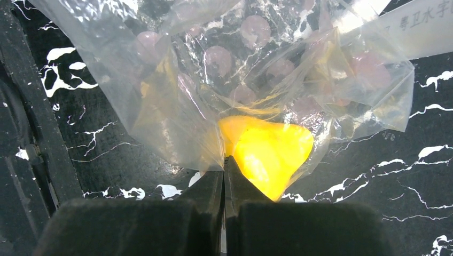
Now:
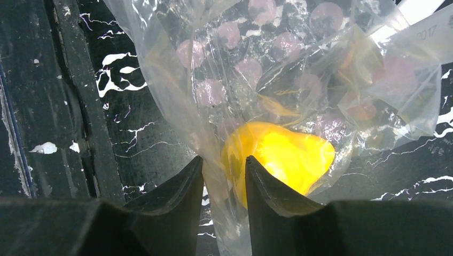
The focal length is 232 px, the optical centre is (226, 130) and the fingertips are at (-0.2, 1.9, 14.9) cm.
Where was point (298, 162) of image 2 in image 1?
[277, 156]
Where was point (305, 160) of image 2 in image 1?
[284, 153]
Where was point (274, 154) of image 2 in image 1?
[253, 151]
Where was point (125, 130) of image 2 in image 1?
[82, 133]
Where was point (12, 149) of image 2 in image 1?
out of view
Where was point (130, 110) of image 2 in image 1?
[85, 110]
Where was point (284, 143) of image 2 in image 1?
[263, 139]
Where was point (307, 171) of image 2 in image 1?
[287, 163]
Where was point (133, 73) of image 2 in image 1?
[85, 70]
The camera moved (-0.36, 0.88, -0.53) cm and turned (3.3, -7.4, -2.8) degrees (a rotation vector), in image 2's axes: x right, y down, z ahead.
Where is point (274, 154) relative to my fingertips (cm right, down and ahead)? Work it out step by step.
Match in image 1: (253, 151)
Lens distortion: small
With the camera's turn undone = (253, 151) rotated by (-3.3, 7.4, 2.8) degrees = (283, 167)
Disparity in y = 167 - 154 = 13 px
Pixels from centre = 167 - 130 = 37 px
Depth = (focal length * move down - pixels from centre * move ahead) / disparity = (232 * 0.88 - 37 * (-0.53)) / 13 = (204.16 - (-19.61)) / 13 = 223.77 / 13 = 17.2 cm
Right of the camera = (x - centre x) * depth / focal length = (274 - 226) * 17.2 / 232 = 3.6 cm
Down from the camera = (y - centre y) * depth / focal length = (154 - 130) * 17.2 / 232 = 1.8 cm
Offset = (right, down, depth) - fingertips = (3.6, 1.8, 17.2) - (-0.2, 1.9, 14.9) = (3.8, -0.1, 2.3) cm
Between the fingers? no
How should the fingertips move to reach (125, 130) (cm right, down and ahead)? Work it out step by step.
Match in image 1: (82, 133)
Lens distortion: small, but there's too little parallax to triangulate reliably
Estimated depth ≈ 23.2 cm
Right of the camera = (x - centre x) * depth / focal length = (125 - 226) * 23.2 / 232 = -10.1 cm
Down from the camera = (y - centre y) * depth / focal length = (130 - 130) * 23.2 / 232 = 0.0 cm
Offset = (right, down, depth) - fingertips = (-10.1, 0.0, 23.2) - (-0.2, 1.9, 14.9) = (-9.9, -1.9, 8.3) cm
Between the fingers? no
